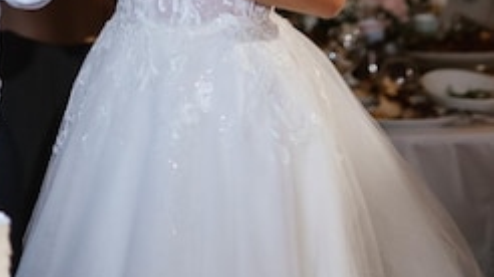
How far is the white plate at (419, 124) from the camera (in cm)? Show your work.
Endpoints: (382, 127), (462, 124)
Real size ≈ 17.1 cm
Apparent size = sqrt((462 - 382)^2 + (127 - 124)^2) = 80 px
Focal length ≈ 2030 px
Depth = focal length * real size / apparent size = 2030 * 17.1 / 80 = 433.9 cm
